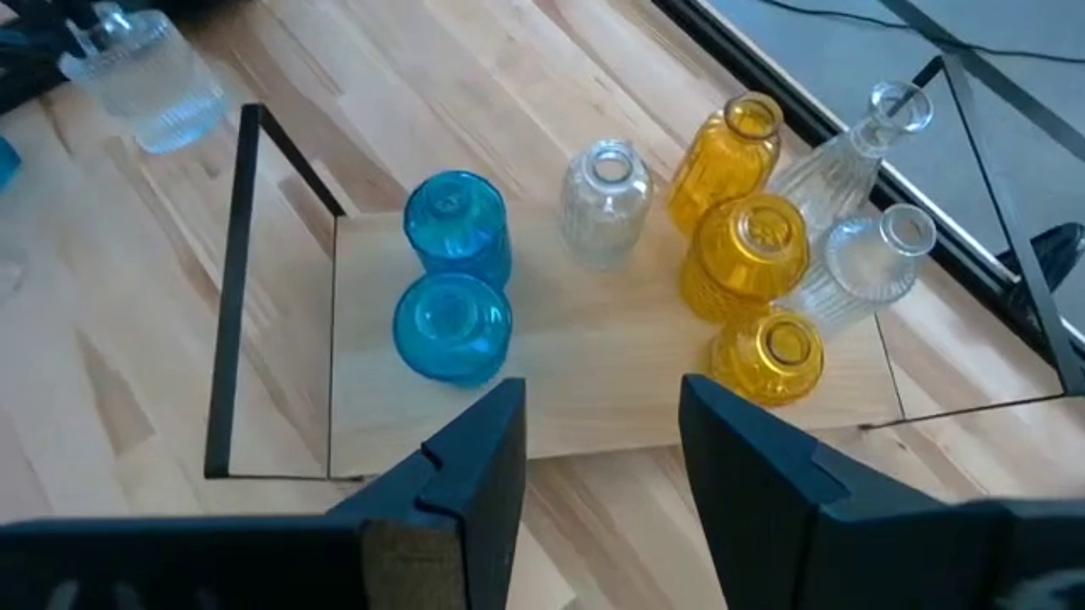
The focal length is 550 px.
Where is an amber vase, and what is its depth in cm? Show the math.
Position in the image: (748, 256)
Edges: (683, 265), (807, 247)
Apparent size = sqrt((807 - 683)^2 + (265 - 247)^2) = 125 px
Real size: about 7.7 cm
Depth = focal length * real size / apparent size = 550 * 7.7 / 125 = 33.9 cm
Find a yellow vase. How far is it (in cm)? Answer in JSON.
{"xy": [733, 153], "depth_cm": 34.8}
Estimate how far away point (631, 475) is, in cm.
41.7
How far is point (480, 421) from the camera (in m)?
0.083
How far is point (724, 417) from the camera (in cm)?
8.4
